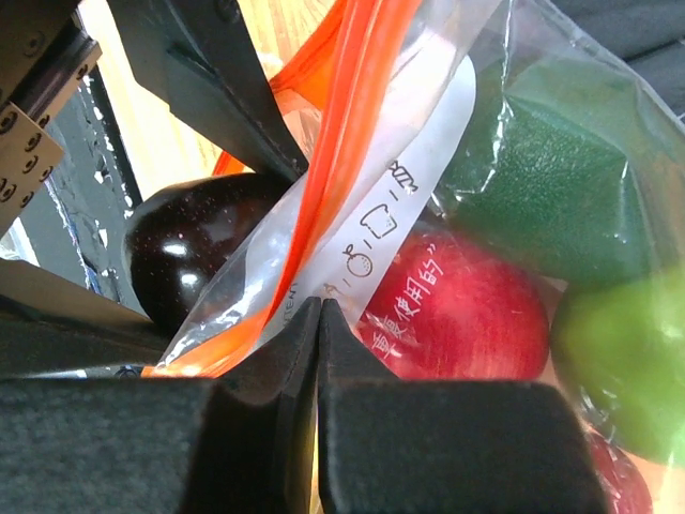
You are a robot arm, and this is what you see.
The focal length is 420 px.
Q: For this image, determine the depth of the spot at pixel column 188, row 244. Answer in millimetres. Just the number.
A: 120
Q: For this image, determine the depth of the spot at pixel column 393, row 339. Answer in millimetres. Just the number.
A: 130
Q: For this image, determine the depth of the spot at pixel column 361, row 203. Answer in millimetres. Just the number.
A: 116
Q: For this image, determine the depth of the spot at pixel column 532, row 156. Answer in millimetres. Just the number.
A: 113
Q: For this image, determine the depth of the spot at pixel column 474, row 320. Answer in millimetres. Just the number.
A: 132
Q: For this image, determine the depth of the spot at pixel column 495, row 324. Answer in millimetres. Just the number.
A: 134
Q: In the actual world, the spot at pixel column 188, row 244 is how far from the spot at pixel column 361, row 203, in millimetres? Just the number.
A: 51
